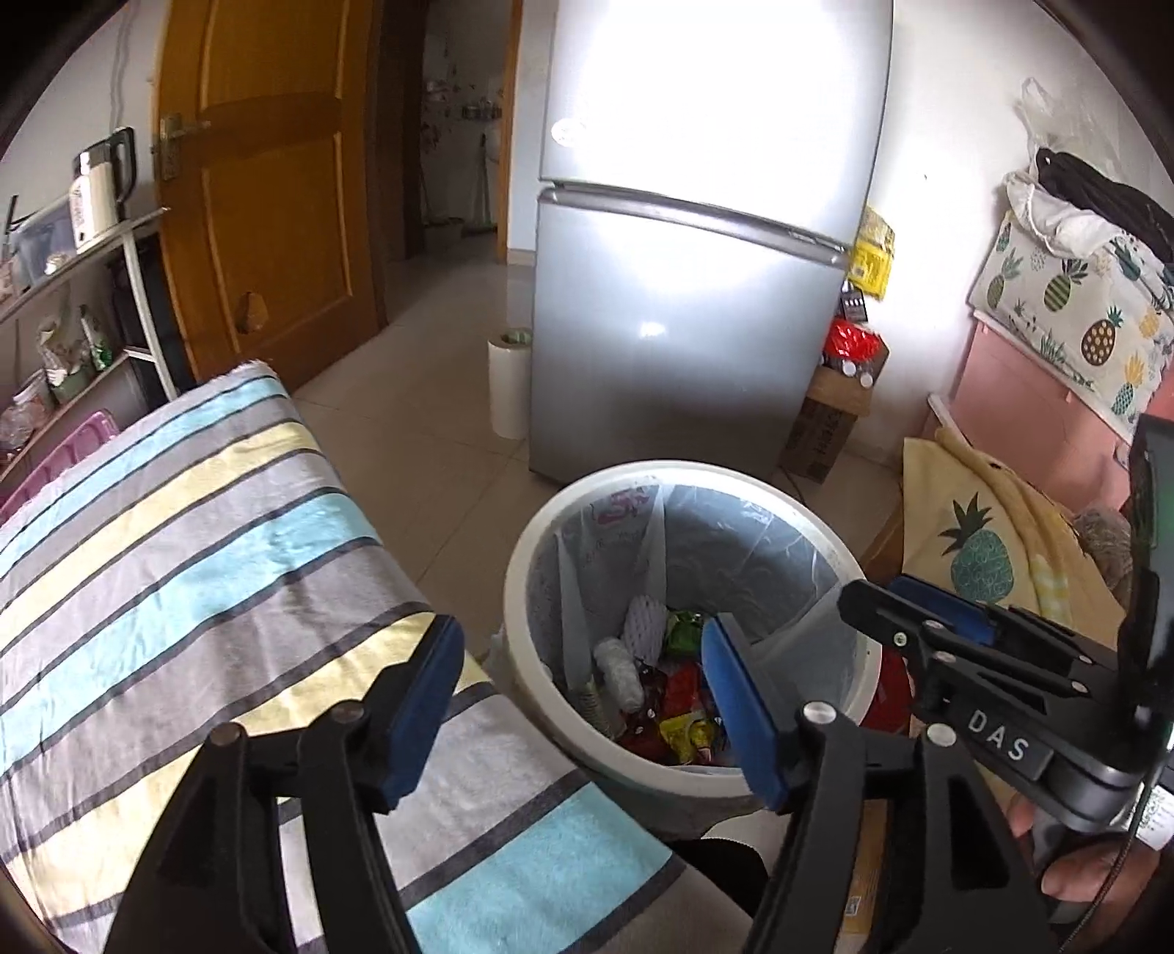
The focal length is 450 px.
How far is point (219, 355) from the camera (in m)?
0.890
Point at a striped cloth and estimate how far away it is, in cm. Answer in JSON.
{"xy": [197, 577], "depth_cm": 17.8}
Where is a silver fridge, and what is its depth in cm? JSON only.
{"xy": [711, 140], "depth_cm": 43.9}
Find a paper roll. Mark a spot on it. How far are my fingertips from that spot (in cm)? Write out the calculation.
Where the fingertips would meet: at (579, 622), depth ≈ 13.1 cm
Paper roll: at (511, 346), depth ≈ 95.0 cm
Forward = object depth − fingertip depth = 95.0 − 13.1 = 81.9 cm
Right of the fingertips ≈ -15.2 cm
Down from the fingertips ≈ -38.6 cm
Total distance = √(forward² + right² + down²) = √(81.9² + (-15.2)² + (-38.6)²) = 91.8 cm
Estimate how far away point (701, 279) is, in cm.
57.9
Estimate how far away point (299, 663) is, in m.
0.160
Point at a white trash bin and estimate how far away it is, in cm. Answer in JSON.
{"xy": [706, 538], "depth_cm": 36.8}
